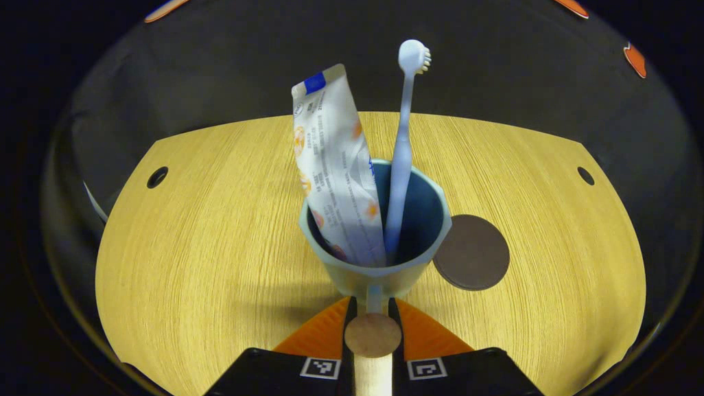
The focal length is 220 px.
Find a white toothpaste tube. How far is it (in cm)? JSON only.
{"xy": [332, 156], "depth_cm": 9.4}
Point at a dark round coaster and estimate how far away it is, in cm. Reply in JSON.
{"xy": [473, 258], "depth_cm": 20.1}
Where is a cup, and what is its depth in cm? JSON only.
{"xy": [369, 283], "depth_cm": 10.7}
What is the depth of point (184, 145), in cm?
30.3
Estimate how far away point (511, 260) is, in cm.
20.0
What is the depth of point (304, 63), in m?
0.25
